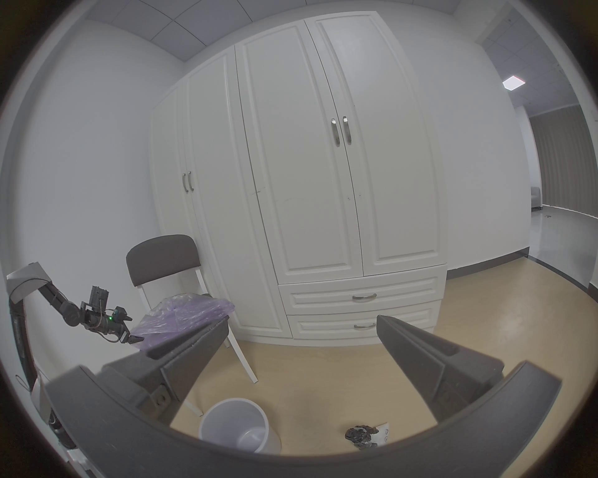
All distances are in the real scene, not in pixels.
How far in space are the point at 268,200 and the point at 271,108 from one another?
0.407 metres

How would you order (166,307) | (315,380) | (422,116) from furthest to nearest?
1. (315,380)
2. (166,307)
3. (422,116)

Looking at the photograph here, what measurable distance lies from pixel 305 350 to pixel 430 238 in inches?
34.16

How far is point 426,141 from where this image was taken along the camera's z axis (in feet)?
1.547

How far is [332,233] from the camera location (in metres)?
0.652

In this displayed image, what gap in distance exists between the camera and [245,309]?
0.862 meters

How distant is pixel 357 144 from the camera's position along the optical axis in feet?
1.784

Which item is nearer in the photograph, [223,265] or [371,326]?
[371,326]

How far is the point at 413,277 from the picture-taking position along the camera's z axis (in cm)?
60.6

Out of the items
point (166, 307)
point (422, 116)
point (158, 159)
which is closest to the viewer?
point (422, 116)

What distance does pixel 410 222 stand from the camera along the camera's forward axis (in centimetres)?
56.9

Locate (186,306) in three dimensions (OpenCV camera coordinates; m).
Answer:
(-0.458, 0.270, 0.545)

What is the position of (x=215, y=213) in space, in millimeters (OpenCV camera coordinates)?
(-421, -130, 751)

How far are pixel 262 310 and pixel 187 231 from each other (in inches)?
24.72

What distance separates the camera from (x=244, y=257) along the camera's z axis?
77.2 cm

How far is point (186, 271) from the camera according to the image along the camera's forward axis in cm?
90.6

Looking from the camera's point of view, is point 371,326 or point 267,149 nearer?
point 267,149

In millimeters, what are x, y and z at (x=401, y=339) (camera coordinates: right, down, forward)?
(52, 51, 66)

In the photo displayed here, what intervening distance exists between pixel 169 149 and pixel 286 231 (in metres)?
0.887

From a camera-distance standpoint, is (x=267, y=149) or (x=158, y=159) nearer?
(x=267, y=149)

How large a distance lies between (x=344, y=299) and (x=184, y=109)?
1.349m

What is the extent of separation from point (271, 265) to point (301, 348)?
55.0cm

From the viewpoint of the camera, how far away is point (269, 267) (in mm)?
753
